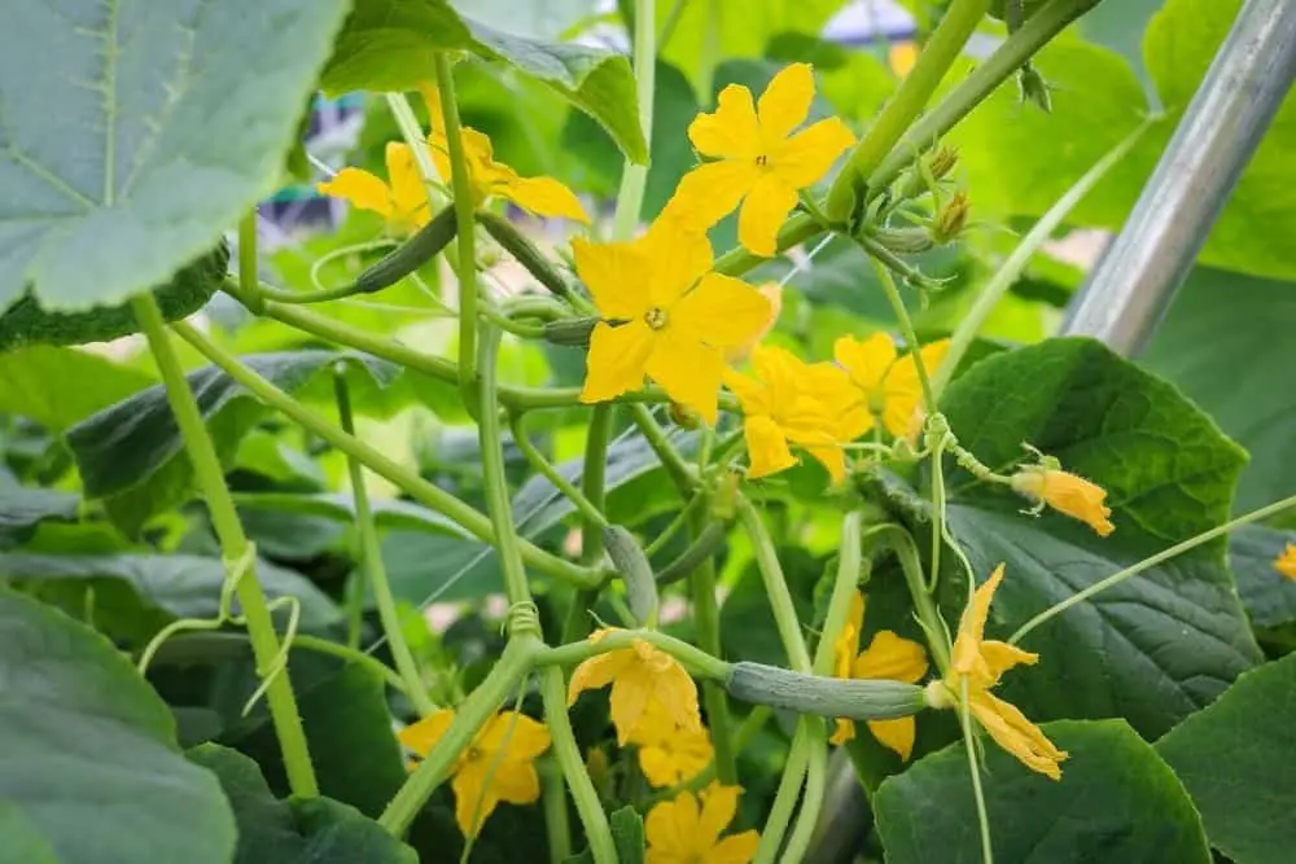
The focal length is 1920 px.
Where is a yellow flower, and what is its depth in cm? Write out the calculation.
Position in the image: (985, 678)
Edges: (964, 610), (1053, 779)
Size in pixels = sqrt((1053 - 964)^2 + (779 - 610)^2) = 191 px
True size ≈ 4.0 cm
Depth = focal length * true size / size in pixels = 1920 * 4.0 / 191 = 40.2 cm
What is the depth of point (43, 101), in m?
0.37
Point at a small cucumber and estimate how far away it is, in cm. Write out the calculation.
Position in the image: (410, 254)
Edges: (358, 293), (454, 219)
Size in pixels = sqrt((454 - 358)^2 + (293 - 219)^2) = 121 px
True size ≈ 2.8 cm
Depth = focal length * true size / size in pixels = 1920 * 2.8 / 121 = 44.4 cm
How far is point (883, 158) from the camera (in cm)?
45.2
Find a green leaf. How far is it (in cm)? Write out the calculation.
Position in the image: (1059, 553)
Edges: (1036, 347), (1168, 728)
Size in pixels = sqrt((1168 - 1036)^2 + (728 - 347)^2) = 403 px
True size ≈ 10.8 cm
Depth = focal length * true size / size in pixels = 1920 * 10.8 / 403 = 51.5 cm
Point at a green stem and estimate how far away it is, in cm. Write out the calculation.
Position in the image: (232, 545)
Edges: (147, 297), (314, 794)
Size in pixels = sqrt((314 - 147)^2 + (794 - 297)^2) = 524 px
True size ≈ 11.9 cm
Depth = focal length * true size / size in pixels = 1920 * 11.9 / 524 = 43.6 cm
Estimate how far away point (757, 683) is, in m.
0.41
